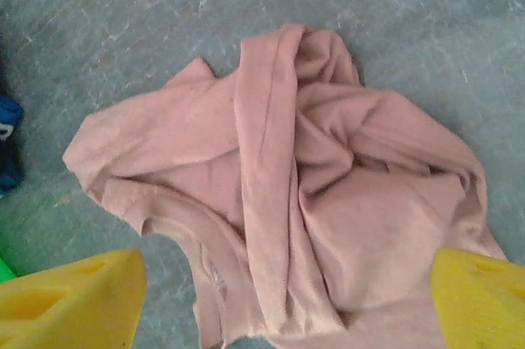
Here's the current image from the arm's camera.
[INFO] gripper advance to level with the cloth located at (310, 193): 5 inches
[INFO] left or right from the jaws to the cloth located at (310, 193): Right
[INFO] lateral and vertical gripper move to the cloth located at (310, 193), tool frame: 1 inch to the right, 3 inches down
